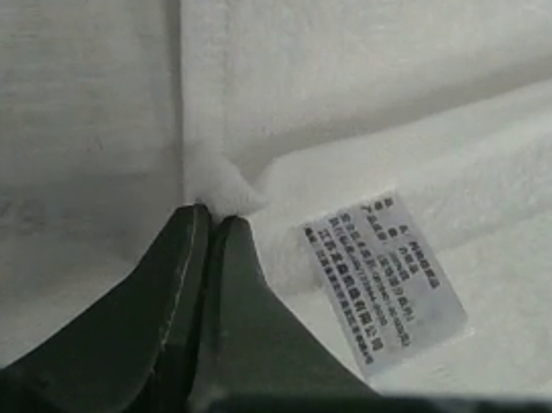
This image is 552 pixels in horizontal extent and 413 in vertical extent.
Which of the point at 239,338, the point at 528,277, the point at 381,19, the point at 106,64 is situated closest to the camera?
the point at 239,338

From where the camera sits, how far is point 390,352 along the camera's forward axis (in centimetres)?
17.1

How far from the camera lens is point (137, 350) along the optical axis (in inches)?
3.32

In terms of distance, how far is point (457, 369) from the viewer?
231 millimetres

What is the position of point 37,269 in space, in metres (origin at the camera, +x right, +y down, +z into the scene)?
(-0.048, 0.013, 0.161)

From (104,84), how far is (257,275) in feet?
0.20

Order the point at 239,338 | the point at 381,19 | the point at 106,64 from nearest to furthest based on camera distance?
the point at 239,338 → the point at 106,64 → the point at 381,19

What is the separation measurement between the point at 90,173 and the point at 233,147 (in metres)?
0.03

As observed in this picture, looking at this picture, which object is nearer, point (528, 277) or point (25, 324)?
point (25, 324)

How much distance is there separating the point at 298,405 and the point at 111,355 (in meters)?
0.05

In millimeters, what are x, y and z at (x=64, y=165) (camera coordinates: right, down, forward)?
(-41, -8, 154)

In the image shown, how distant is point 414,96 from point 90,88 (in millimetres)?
75

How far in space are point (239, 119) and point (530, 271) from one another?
0.11 meters

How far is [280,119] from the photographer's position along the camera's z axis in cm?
17.1

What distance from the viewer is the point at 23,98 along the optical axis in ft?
0.47

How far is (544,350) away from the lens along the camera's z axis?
0.25 m

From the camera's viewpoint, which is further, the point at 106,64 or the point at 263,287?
the point at 106,64

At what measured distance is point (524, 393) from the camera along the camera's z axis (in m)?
0.25

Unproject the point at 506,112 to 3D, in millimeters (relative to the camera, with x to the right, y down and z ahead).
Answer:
(57, -23, 199)

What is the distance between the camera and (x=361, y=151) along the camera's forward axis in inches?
7.26

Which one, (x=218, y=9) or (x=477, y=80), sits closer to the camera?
(x=218, y=9)

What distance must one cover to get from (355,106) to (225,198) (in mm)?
36

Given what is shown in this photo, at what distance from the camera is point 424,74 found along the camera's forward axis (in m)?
0.18
